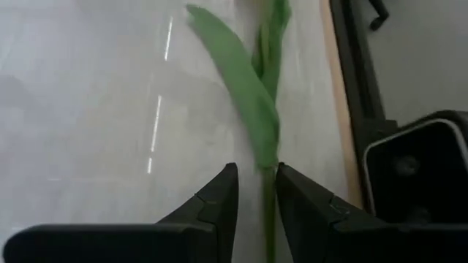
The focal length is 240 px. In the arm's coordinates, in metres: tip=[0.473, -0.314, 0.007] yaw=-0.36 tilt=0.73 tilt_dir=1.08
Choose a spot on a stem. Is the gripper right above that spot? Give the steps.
Stem: at (267, 193)
Going straight down, the gripper lands at: (256, 176)
Error right in the image: about 0.004 m
Error up in the image: about -0.008 m
Image right, in the arm's axes = (cos(yaw), sin(yaw)) = (cos(-0.36), sin(-0.36)) = (0.936, -0.352)
Image up, in the arm's axes = (-sin(yaw), cos(yaw)) = (0.352, 0.936)
Move = error right * image right + error up * image up = 0.004 * (0.936, -0.352) + (-0.008) * (0.352, 0.936) = (0.001, -0.009) m
New position = tip + move = (0.473, -0.314) + (0.001, -0.009) = (0.474, -0.323) m
Distance to move = sqrt(0.001^2 + (-0.009)^2) = 0.009 m
Lined up (within 0.02 m)? 0.009 < 0.02, so yes
